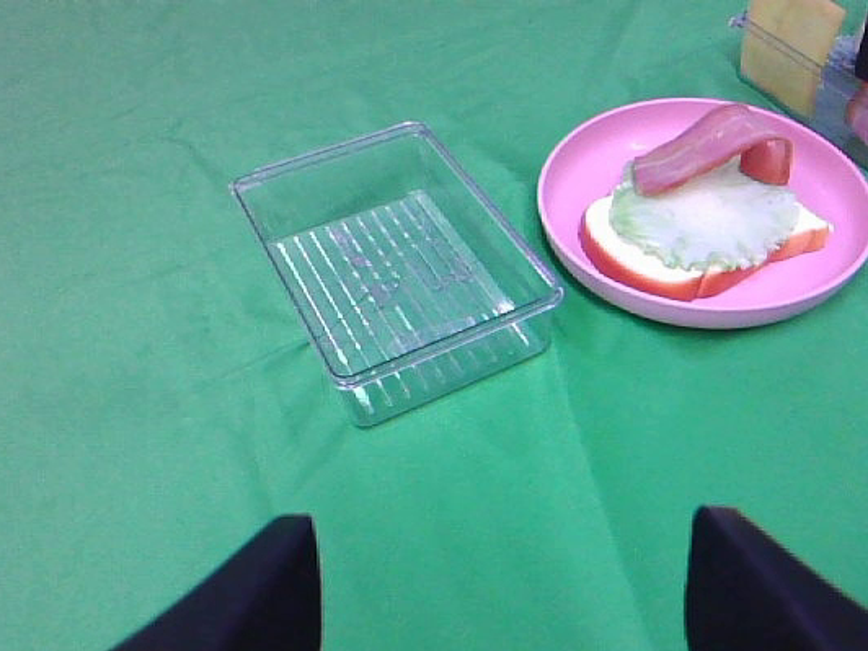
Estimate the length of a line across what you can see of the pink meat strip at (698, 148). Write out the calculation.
Real size: about 8.9 cm
Endpoints: (644, 153), (791, 141)
Size in the image = sqrt((791 - 644)^2 + (153 - 141)^2) = 147 px
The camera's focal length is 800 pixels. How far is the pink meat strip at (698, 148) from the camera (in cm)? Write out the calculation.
Distance = focal length * real size / size in the image = 800 * 8.9 / 147 = 48.4 cm
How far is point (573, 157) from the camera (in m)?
0.557
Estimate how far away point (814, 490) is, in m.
0.406
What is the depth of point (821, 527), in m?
0.393
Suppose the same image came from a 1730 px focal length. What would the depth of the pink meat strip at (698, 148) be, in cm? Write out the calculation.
Distance = focal length * real size / size in the image = 1730 * 8.9 / 147 = 104.7 cm
